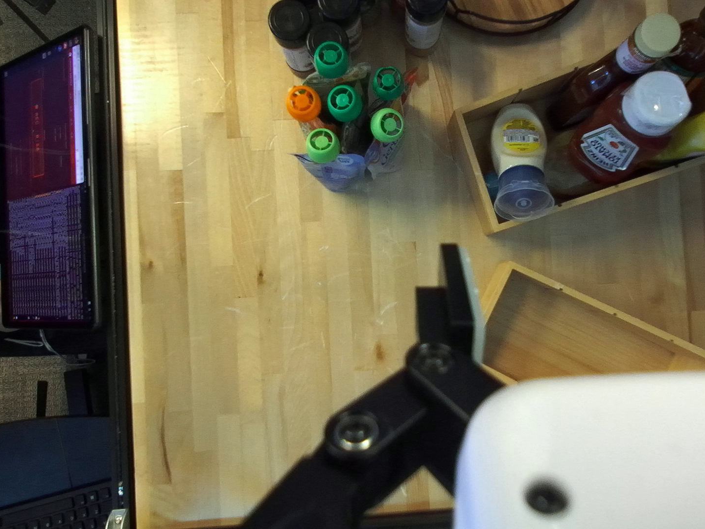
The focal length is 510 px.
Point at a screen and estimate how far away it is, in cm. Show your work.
Pixel: (50, 187)
Endpoints: (40, 49), (49, 324)
Size in pixels = √((49 − 40)² + (324 − 49)²) = 275 px
True size ≈ 34.9 cm
Depth = focal length × true size ÷ size in pixels = 510 × 34.9 ÷ 275 = 64.7 cm
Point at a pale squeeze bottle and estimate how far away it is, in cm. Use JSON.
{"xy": [520, 147], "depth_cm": 56.6}
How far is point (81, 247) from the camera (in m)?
0.616
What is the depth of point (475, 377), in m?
0.099
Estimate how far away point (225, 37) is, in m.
0.637
